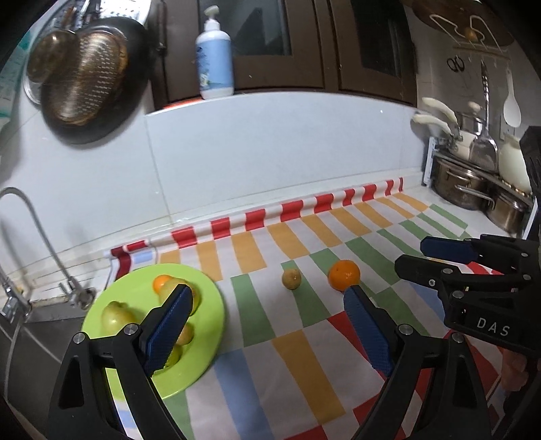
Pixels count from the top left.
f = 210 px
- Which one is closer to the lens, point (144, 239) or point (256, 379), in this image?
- Point (256, 379).
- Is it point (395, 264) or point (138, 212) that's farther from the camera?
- Point (138, 212).
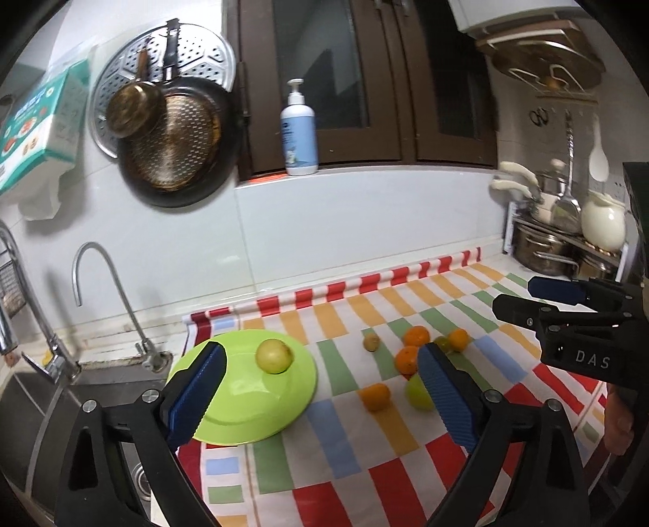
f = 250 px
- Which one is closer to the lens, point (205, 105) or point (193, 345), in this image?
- Point (205, 105).
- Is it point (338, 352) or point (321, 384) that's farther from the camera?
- Point (338, 352).
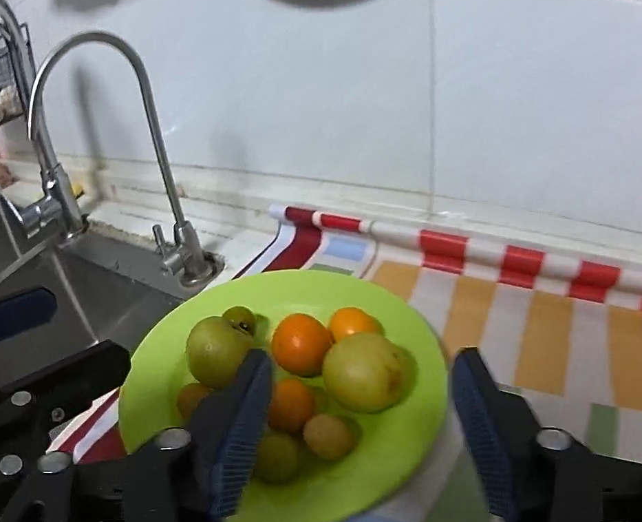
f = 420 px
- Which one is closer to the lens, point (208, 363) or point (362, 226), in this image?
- Point (208, 363).
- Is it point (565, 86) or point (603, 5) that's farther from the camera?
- Point (565, 86).
